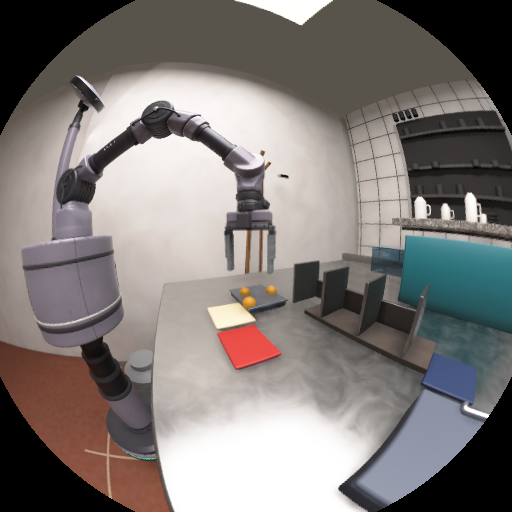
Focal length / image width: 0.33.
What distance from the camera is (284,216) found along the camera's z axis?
5.091ft

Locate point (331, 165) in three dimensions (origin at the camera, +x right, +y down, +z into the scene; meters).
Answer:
(0.946, -1.134, 1.783)

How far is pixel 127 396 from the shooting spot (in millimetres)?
350

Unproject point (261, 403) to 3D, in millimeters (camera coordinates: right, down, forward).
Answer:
(7, 197, 167)

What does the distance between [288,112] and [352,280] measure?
189.6 cm

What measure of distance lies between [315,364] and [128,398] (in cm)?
69.5

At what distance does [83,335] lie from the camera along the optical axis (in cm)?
22.9

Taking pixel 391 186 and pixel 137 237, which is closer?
pixel 137 237

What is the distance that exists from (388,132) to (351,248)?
5.681ft

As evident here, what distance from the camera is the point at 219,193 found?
126.1 cm

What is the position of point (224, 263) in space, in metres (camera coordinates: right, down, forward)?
(-0.253, 0.060, 1.353)

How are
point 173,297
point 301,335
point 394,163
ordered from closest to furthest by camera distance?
point 301,335 < point 173,297 < point 394,163

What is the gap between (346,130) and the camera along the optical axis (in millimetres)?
1906

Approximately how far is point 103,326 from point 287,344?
463mm

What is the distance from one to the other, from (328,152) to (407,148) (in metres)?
1.025

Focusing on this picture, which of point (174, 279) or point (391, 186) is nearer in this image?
point (174, 279)

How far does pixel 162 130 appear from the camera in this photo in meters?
0.334

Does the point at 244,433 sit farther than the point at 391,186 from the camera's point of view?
No

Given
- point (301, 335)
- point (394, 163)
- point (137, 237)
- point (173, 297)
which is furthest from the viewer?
point (394, 163)

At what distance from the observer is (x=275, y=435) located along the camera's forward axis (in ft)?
0.378

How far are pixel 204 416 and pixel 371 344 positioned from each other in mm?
307

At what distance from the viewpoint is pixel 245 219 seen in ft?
1.255

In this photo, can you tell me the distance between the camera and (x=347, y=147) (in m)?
1.924
